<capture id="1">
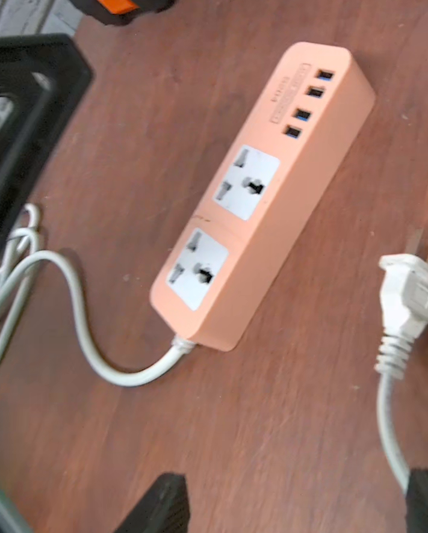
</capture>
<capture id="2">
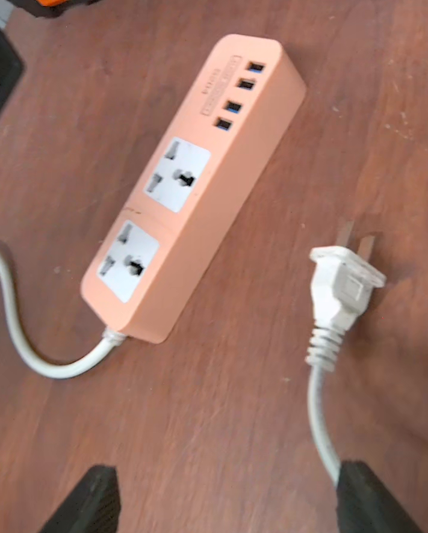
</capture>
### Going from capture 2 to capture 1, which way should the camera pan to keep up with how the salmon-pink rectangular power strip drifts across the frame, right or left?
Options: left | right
right

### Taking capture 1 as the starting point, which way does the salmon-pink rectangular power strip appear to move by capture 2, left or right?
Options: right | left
left

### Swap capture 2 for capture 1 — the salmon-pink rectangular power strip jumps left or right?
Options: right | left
right

